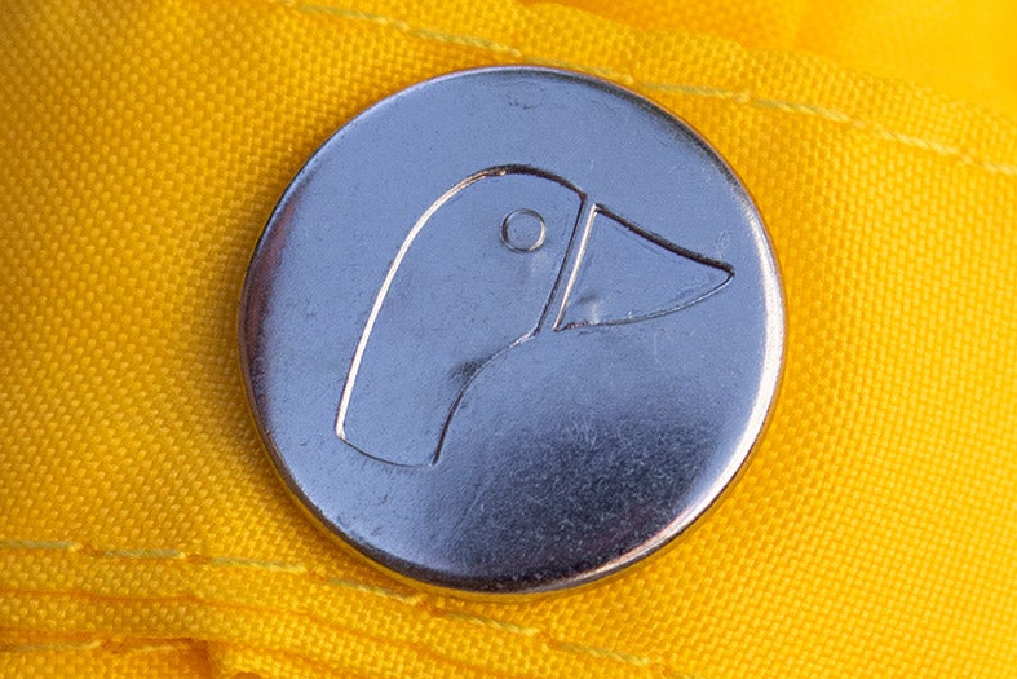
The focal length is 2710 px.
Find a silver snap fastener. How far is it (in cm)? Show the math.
Location: (513, 329)
Edges: (256, 415), (770, 243)
Span in pixels = sqrt((770 - 256)**2 + (415 - 243)**2) = 542 px
Actual span ~ 1.5 cm
Distance = focal length * actual span / span in pixels = 2710 * 1.5 / 542 = 7.5 cm
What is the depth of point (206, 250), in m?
0.08
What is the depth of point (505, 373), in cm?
7.5
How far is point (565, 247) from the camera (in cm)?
7.5
